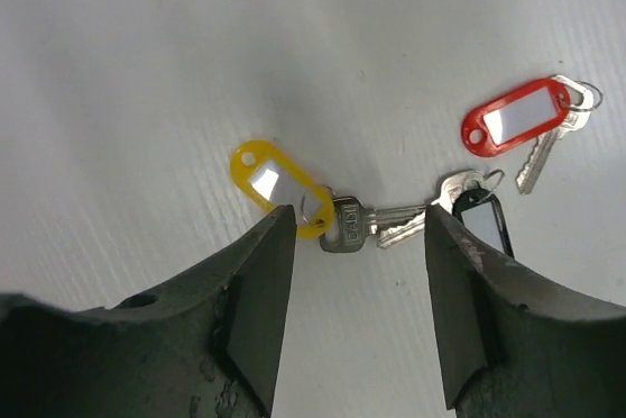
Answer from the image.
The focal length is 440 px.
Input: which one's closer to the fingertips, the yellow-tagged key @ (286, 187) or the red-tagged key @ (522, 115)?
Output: yellow-tagged key
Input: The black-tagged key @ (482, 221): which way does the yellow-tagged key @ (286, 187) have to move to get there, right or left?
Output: right
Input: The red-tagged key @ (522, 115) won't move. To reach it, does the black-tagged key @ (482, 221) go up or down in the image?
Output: up
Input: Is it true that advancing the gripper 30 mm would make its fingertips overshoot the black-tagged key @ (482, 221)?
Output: Yes.
